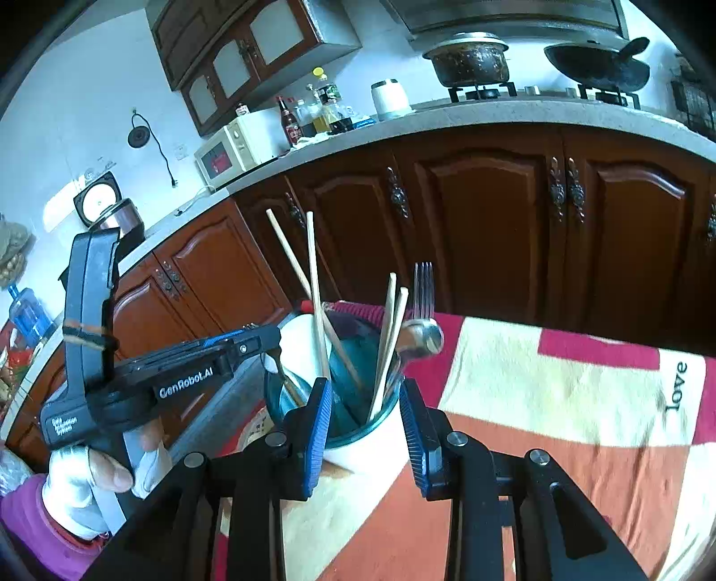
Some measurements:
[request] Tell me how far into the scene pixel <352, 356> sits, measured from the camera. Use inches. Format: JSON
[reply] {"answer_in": 10.6}
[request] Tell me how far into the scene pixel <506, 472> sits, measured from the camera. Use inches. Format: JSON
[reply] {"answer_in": 2.6}
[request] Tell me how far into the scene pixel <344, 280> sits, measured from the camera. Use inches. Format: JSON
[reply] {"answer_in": 41.5}
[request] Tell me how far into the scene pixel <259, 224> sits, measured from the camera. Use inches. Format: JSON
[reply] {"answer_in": 42.2}
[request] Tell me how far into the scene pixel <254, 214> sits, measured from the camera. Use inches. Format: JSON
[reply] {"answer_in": 41.0}
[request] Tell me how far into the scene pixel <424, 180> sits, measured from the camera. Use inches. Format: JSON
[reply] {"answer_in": 23.6}
